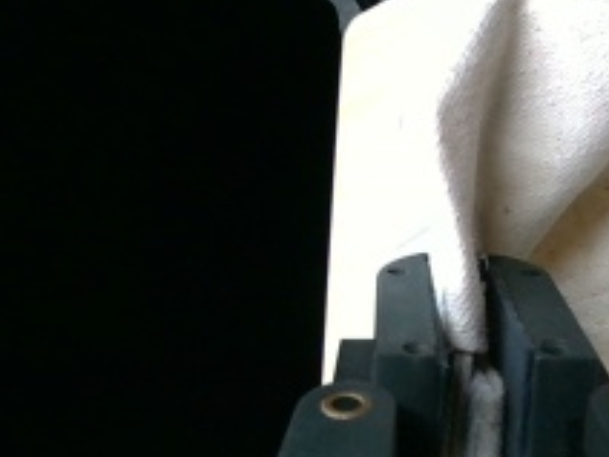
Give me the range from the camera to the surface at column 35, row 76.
The surface at column 35, row 76 sits about 119.8 centimetres away.
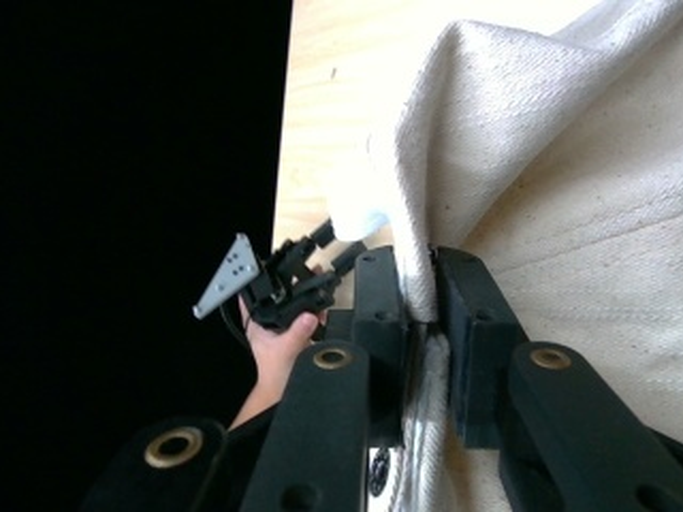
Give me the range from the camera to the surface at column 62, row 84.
The surface at column 62, row 84 sits about 106.1 centimetres away.
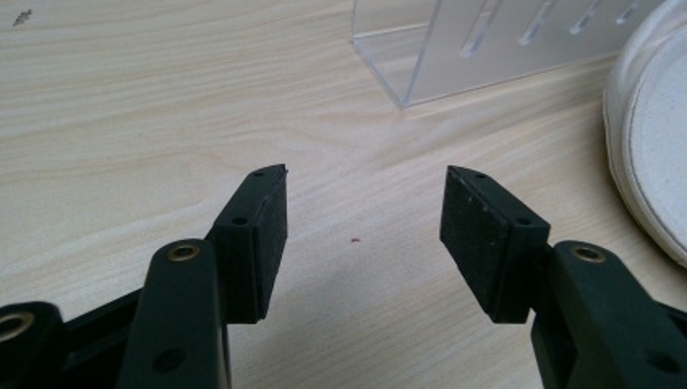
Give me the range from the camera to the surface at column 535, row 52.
The surface at column 535, row 52 sits about 19.7 centimetres away.
